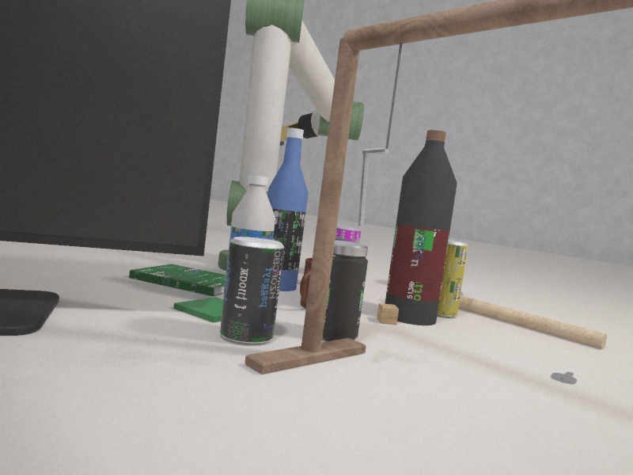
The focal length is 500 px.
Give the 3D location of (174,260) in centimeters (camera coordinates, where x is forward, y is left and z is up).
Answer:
(110.2, 31.5, -5.2)

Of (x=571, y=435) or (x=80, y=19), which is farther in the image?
(x=80, y=19)

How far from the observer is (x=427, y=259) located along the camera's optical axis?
0.783m

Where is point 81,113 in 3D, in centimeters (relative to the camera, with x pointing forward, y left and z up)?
(58.7, 27.8, 14.6)

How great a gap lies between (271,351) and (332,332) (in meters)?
0.121

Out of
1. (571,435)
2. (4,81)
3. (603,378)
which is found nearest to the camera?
(571,435)

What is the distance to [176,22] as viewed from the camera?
0.607 m

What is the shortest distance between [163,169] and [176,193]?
0.034 metres

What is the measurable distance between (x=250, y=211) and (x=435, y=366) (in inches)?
13.59

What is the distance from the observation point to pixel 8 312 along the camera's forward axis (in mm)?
566

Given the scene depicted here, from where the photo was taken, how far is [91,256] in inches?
40.32

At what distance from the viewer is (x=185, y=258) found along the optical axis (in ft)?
3.782

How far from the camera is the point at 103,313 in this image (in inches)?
25.35

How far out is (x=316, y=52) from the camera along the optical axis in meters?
1.101

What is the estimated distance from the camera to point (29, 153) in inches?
22.64

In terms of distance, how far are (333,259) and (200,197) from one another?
189 millimetres

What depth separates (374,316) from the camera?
0.817 m

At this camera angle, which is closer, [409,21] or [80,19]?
[409,21]

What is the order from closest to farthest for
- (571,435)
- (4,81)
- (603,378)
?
(571,435) → (4,81) → (603,378)

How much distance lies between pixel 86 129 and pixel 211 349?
30.0 cm

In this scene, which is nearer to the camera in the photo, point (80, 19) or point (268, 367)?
point (268, 367)

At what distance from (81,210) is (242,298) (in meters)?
0.224

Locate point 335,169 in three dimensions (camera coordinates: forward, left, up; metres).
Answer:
(0.537, -0.021, 0.073)
